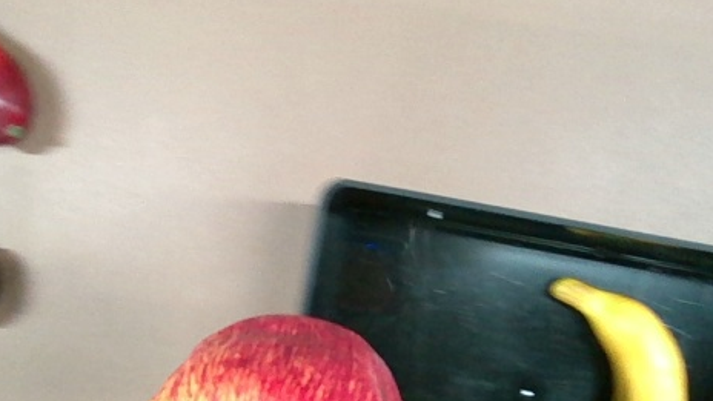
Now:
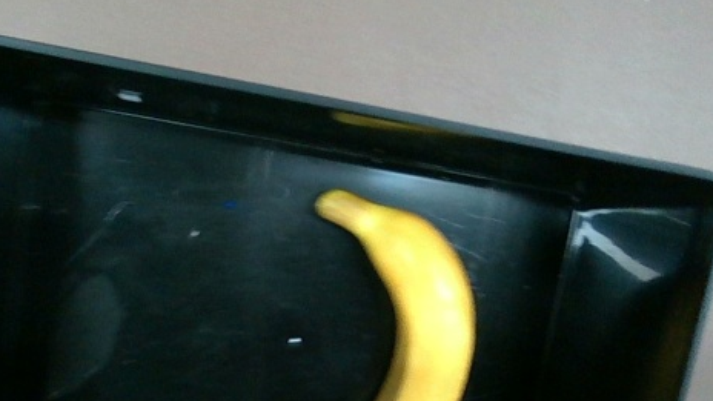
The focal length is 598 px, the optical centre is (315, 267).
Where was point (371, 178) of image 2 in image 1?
[596, 270]
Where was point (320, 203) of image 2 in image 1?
[554, 287]
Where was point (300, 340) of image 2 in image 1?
[532, 393]
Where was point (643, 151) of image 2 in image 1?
out of view
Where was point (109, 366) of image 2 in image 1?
out of view
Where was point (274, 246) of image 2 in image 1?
[515, 318]
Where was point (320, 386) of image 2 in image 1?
out of view
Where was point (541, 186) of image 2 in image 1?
out of view
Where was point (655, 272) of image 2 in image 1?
out of view
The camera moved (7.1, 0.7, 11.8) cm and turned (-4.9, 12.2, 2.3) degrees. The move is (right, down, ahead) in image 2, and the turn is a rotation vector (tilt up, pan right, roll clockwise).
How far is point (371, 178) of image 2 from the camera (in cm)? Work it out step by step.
Match in image 1: (596, 270)
Lens distortion: small
Without the rotation = (596, 270) rotated by (4.9, -12.2, -2.3) degrees = (452, 212)
Disparity in x = 452 − 371 = 81 px
Pixels from centre = 452 − 315 = 137 px
Depth = (focal length × move right − pixels from centre × move ahead) / disparity = (598 × 7.1 − 137 × 11.8) / 81 = (4245.8 − 1616.6) / 81 = 2629.2 / 81 = 32.5 cm
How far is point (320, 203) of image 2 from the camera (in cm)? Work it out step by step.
Match in image 1: (554, 287)
Lens distortion: small
Without the rotation = (554, 287) rotated by (4.9, -12.2, -2.3) degrees = (416, 229)
Disparity in x = 416 − 320 = 96 px
Pixels from centre = 416 − 315 = 101 px
Depth = (focal length × move right − pixels from centre × move ahead) / disparity = (598 × 7.1 − 101 × 11.8) / 96 = (4245.8 − 1191.8) / 96 = 3054 / 96 = 31.8 cm
